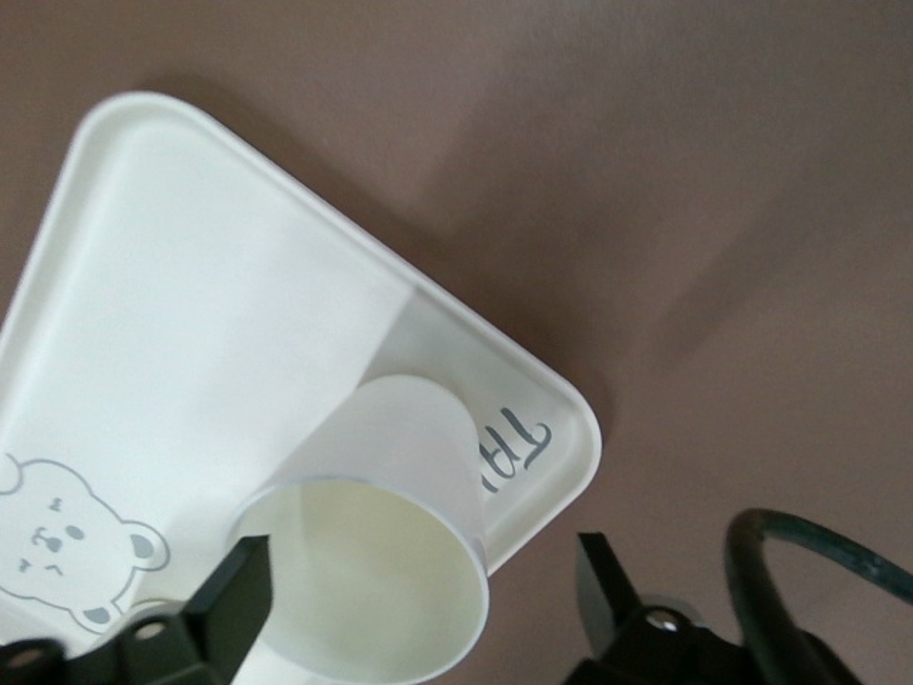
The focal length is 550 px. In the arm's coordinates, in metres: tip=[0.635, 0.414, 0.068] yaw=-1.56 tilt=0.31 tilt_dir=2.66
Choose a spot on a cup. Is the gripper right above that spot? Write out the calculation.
Cup: at (374, 555)
Where the gripper would land: (432, 514)
Error right in the picture ≈ -0.018 m
Error up in the picture ≈ -0.013 m
Picture right, in the arm's axes = (cos(yaw), sin(yaw)) = (cos(-1.56), sin(-1.56)) = (0.011, -1.000)
Picture up, in the arm's axes = (-sin(yaw), cos(yaw)) = (1.000, 0.011)
Move = error right × picture right + error up × picture up = -0.018 × (0.011, -1.000) + (-0.013) × (1.000, 0.011) = (-0.013, 0.018) m
Target = tip + move = (0.635, 0.414) + (-0.013, 0.018) = (0.622, 0.432) m
Length of the move = √((-0.013)² + 0.018²) = 0.022 m
Lined up (within 0.02 m)? 0.022 ≥ 0.02, so no
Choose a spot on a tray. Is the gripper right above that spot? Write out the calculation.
Tray: at (186, 284)
Where the gripper would land: (432, 514)
Error right in the picture ≈ -0.104 m
Error up in the picture ≈ 0.059 m
Picture right, in the arm's axes = (cos(yaw), sin(yaw)) = (cos(-1.56), sin(-1.56)) = (0.011, -1.000)
Picture up, in the arm's axes = (-sin(yaw), cos(yaw)) = (1.000, 0.011)
Move = error right × picture right + error up × picture up = -0.104 × (0.011, -1.000) + 0.059 × (1.000, 0.011) = (0.058, 0.105) m
Target = tip + move = (0.635, 0.414) + (0.058, 0.105) = (0.693, 0.519) m
Length of the move = √(0.058² + 0.105²) = 0.120 m
Lined up (within 0.02 m)? 0.120 ≥ 0.02, so no
